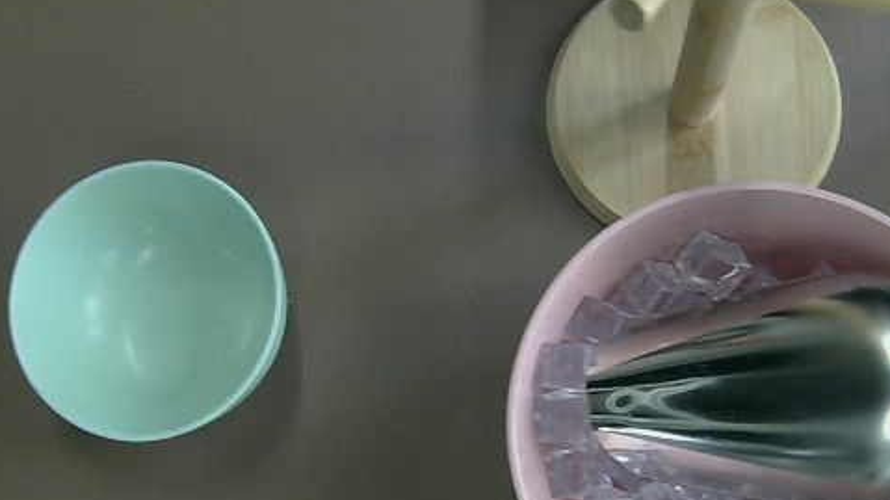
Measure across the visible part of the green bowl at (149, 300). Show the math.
True span: about 13.3 cm
Opposite edges: (20, 363), (268, 239)
Span in the image = sqrt((268 - 20)^2 + (363 - 239)^2) = 277 px
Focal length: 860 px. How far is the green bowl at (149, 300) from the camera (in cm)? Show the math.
Depth = focal length * true span / span in the image = 860 * 13.3 / 277 = 41.3 cm
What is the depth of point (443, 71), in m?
0.466
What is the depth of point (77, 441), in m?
0.459
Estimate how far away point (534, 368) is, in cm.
35.9
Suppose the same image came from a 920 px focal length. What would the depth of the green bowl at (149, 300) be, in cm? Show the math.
Depth = focal length * true span / span in the image = 920 * 13.3 / 277 = 44.2 cm
